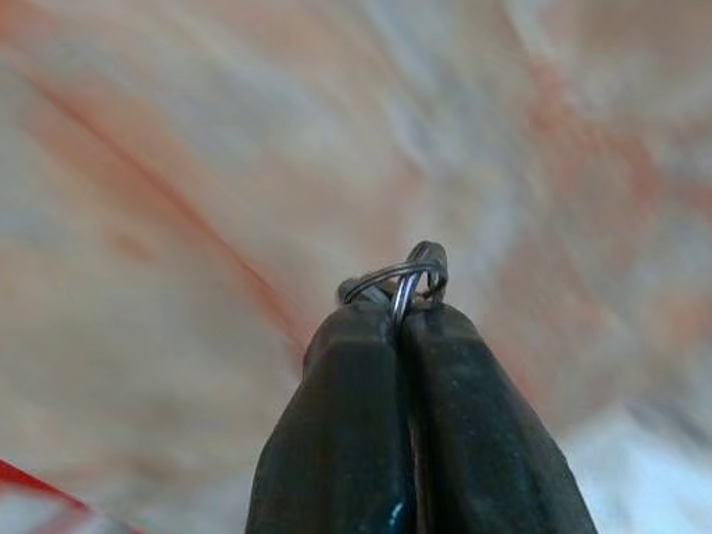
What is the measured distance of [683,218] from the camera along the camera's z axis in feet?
1.24

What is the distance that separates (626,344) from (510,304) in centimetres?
19.0

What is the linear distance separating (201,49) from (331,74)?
1.78 inches

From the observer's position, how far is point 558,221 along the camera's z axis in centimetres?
31.1

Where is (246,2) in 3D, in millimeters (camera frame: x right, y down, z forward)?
(-33, -80, 170)

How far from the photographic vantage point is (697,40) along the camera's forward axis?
10.68 inches

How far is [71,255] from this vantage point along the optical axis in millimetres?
196

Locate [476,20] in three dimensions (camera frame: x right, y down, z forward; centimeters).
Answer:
(4.4, -9.1, 20.9)

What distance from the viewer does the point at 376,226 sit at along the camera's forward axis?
25.0cm

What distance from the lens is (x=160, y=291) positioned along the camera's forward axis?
22.2 cm

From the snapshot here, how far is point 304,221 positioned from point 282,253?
0.057ft

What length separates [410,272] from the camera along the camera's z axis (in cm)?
10.1

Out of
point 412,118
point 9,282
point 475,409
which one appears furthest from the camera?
point 412,118

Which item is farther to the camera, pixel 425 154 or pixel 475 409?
pixel 425 154

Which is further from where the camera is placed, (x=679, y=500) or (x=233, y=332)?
(x=679, y=500)

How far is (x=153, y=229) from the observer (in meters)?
0.20

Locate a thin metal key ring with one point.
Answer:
(394, 276)

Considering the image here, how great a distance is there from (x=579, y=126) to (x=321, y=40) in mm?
144
